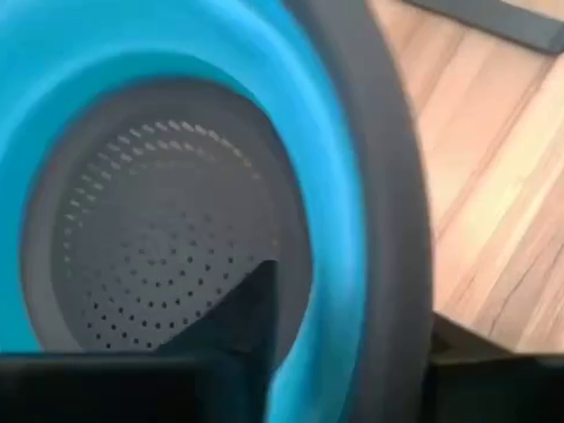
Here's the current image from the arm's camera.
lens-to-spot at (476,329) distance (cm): 13.9
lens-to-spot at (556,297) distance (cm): 13.7
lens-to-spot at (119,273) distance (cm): 14.9
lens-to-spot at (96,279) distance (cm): 15.1
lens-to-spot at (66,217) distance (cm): 15.9
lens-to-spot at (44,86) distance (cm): 14.6
